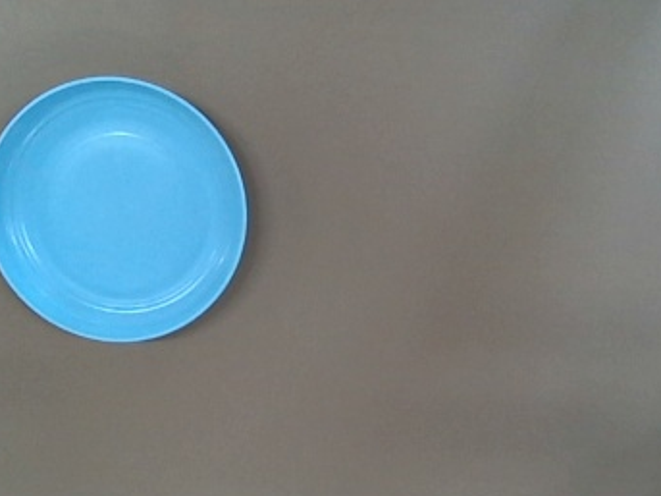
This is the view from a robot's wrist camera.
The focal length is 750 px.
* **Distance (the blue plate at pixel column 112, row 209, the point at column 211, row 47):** 144 millimeters
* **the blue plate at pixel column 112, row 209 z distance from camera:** 572 millimeters
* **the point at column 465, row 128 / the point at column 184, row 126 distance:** 212 millimeters
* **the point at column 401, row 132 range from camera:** 574 millimeters
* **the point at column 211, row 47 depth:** 559 millimeters
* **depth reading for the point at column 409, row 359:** 605 millimeters
